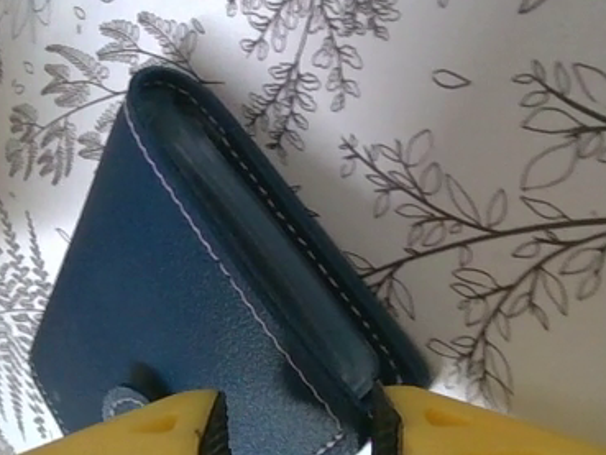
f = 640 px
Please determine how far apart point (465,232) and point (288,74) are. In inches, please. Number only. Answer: 1.6
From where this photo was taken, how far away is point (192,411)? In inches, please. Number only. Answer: 3.2
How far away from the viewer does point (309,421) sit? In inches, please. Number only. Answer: 4.0
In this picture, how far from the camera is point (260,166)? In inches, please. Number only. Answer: 4.4
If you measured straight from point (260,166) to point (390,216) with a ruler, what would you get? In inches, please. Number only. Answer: 1.0
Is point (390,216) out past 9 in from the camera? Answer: No.
